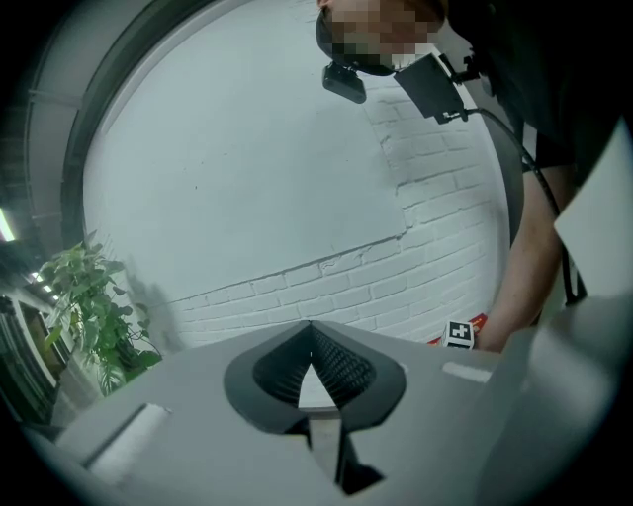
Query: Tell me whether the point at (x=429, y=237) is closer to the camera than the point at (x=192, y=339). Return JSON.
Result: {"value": true}
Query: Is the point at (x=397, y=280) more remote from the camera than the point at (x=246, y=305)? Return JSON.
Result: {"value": false}
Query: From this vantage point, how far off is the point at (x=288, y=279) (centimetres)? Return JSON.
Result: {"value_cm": 46.7}
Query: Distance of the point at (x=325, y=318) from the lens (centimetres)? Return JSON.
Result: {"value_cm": 48.9}
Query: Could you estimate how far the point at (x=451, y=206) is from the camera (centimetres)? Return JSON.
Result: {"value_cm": 35.2}
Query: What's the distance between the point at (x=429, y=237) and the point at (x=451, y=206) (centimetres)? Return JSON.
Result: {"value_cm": 12.5}
